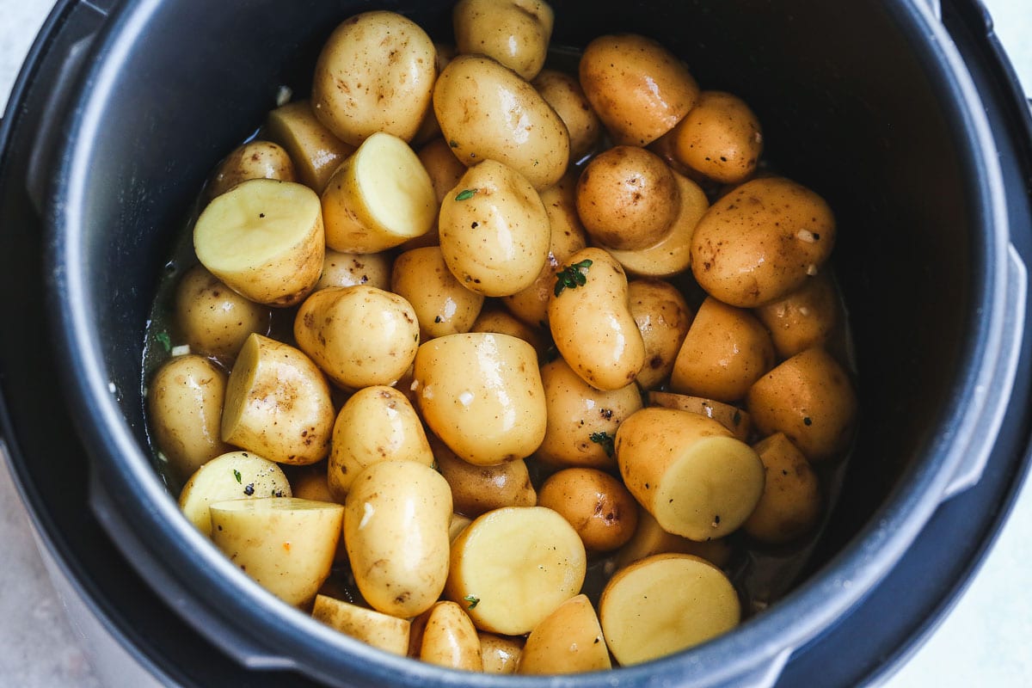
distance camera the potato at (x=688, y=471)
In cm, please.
Maybe 40.8cm.
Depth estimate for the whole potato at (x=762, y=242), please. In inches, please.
I'd say 17.0in.
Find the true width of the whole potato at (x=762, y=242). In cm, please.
Maybe 3.7cm.
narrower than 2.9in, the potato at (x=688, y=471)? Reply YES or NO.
YES
